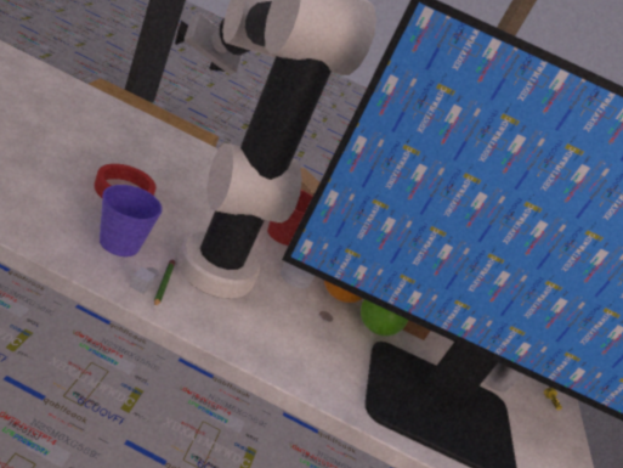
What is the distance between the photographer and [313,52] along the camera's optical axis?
73.8 centimetres

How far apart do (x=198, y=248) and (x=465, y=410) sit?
0.45 metres

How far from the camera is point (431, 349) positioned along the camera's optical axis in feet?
3.35

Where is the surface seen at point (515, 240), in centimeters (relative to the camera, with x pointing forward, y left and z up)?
(76.7, -23.9, -0.7)

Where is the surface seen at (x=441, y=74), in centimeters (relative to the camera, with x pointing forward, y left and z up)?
(69.4, -13.8, 17.0)

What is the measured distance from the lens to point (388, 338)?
99.4 centimetres

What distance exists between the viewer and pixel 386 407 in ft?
2.77

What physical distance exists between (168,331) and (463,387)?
411mm

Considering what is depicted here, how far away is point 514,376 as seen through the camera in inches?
38.64

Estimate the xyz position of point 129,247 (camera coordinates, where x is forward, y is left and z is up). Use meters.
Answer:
(0.871, 0.257, -0.019)

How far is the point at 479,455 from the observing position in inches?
33.30

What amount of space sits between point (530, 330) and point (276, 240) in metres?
0.45

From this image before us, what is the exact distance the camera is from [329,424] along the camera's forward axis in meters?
0.81

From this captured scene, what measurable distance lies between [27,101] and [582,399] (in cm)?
102.4

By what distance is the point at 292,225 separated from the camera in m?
1.06

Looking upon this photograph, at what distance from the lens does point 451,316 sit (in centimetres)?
82.8
